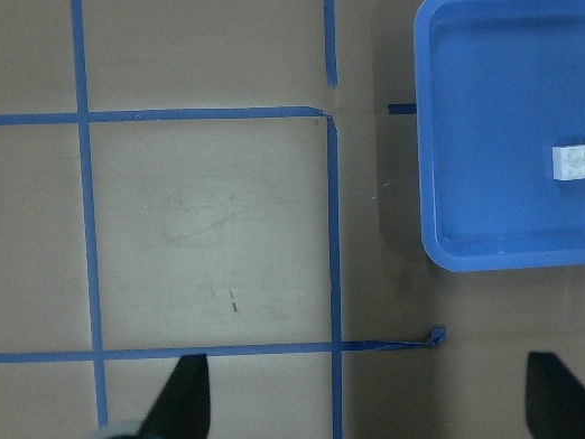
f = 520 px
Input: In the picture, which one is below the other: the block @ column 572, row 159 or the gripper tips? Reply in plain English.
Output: In the picture, the gripper tips are below the block @ column 572, row 159.
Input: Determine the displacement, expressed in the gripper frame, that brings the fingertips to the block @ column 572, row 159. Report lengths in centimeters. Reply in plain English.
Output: Shift 21.8 cm to the right, 3.1 cm up and 34.7 cm forward.
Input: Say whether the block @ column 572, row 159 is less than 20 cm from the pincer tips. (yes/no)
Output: No
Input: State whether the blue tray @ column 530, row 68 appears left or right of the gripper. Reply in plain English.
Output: For the blue tray @ column 530, row 68, it's right.
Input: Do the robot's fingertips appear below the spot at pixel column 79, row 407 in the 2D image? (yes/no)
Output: No.
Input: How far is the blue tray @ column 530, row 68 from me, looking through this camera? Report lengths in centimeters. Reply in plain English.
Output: About 51.1 cm from the camera.
